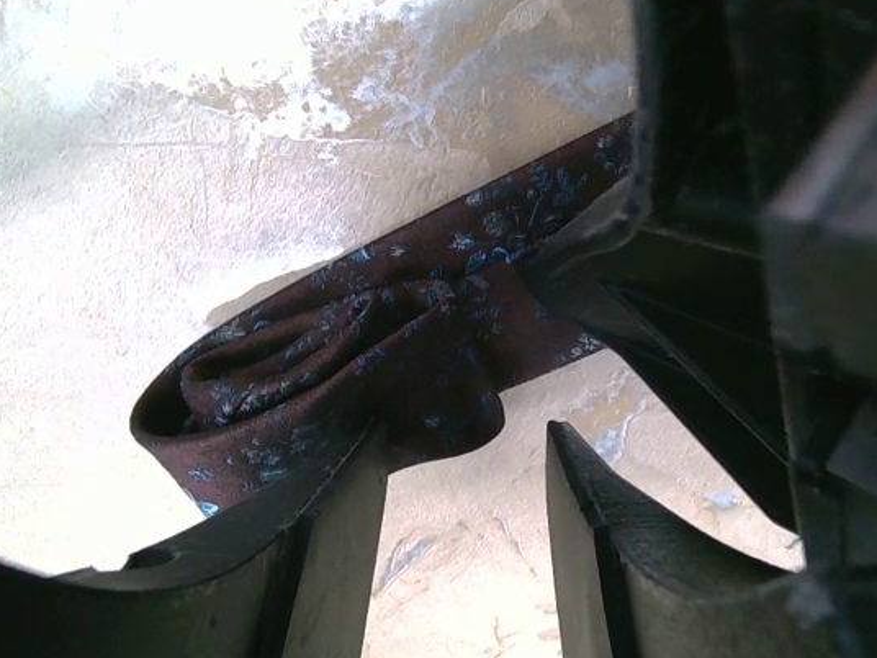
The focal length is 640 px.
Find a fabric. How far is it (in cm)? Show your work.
Location: (421, 323)
Edge pixels: (367, 246), (471, 450)
Size in pixels = sqrt((471 - 367)^2 + (450 - 246)^2) = 229 px
Physical size ≈ 5.4 cm
Depth = focal length * physical size / size in pixels = 640 * 5.4 / 229 = 15.1 cm
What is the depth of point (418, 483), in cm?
19.0
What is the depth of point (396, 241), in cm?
15.2
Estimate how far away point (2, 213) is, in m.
0.147
